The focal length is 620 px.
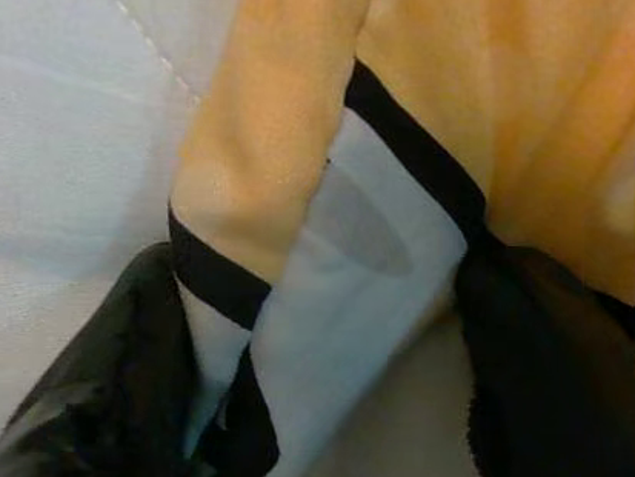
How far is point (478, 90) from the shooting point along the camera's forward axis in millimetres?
80

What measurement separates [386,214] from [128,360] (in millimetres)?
36

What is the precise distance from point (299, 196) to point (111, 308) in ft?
0.084

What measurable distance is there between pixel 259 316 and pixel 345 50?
0.035 metres

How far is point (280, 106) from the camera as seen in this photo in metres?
0.074

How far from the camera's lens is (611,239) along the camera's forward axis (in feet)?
0.277

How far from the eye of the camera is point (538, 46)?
0.078m

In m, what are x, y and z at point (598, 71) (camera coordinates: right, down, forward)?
(0.035, -0.021, 0.079)

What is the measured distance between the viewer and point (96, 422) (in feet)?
0.203

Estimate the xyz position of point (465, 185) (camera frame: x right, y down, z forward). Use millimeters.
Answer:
(19, -7, 83)

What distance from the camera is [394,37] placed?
0.244 feet

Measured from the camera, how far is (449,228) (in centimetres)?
8.4

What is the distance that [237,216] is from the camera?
0.075 meters

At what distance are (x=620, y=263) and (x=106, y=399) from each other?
0.067 metres

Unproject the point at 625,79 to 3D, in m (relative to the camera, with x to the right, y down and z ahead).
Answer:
(0.038, -0.020, 0.078)

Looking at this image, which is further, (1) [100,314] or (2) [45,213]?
(2) [45,213]

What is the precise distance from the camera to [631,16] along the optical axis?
0.249 ft
